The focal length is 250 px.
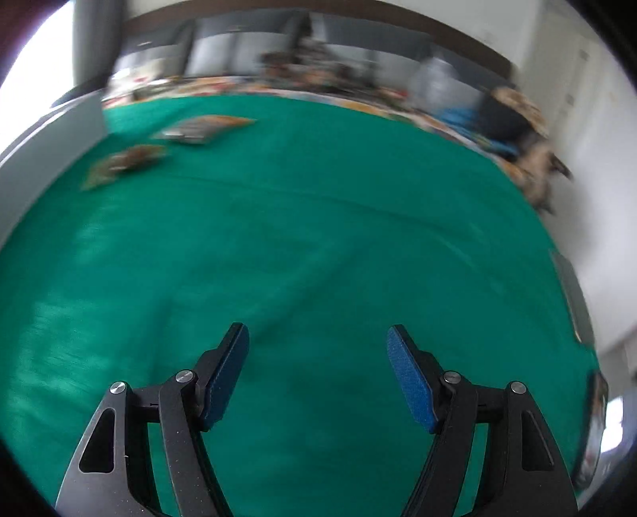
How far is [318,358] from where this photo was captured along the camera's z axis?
0.101m

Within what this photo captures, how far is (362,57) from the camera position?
786 mm

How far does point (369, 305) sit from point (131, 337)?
4.71 inches

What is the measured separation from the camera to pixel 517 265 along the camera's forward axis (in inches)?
6.49

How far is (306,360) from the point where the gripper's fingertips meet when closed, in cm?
3.1

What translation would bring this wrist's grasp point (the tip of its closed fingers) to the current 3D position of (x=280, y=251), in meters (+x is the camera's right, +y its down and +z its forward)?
(-0.020, -0.043, 0.005)

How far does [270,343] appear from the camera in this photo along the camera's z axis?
4.00 inches

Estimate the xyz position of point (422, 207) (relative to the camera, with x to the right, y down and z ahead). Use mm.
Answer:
(89, -46, 186)

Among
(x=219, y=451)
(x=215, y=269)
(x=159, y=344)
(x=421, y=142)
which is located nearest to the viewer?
(x=219, y=451)

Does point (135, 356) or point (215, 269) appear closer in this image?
point (135, 356)

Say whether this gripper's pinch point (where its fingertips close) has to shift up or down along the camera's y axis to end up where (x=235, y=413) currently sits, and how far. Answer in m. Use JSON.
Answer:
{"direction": "down", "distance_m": 0.023}

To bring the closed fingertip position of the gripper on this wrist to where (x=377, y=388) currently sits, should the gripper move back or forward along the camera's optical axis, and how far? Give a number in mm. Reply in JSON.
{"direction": "back", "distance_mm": 34}

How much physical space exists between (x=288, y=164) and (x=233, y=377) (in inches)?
6.65

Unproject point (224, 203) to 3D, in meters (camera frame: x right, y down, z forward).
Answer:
(-0.061, -0.041, 0.154)

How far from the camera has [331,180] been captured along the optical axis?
187 mm

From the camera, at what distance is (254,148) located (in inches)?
8.14

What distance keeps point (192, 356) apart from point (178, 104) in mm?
415

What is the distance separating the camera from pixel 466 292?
5.36 inches

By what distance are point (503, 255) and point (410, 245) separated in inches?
4.02

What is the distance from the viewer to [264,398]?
0.086m

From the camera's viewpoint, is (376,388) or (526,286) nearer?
(376,388)

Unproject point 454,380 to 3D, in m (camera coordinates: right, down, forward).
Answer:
(0.046, 0.039, 0.065)

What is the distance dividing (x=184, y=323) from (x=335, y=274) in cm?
8.0

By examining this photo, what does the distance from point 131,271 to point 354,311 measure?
0.124 m

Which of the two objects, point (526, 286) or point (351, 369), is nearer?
point (351, 369)

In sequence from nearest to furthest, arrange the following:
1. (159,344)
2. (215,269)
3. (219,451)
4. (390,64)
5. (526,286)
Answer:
(219,451) < (159,344) < (215,269) < (526,286) < (390,64)

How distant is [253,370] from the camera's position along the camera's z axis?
93mm
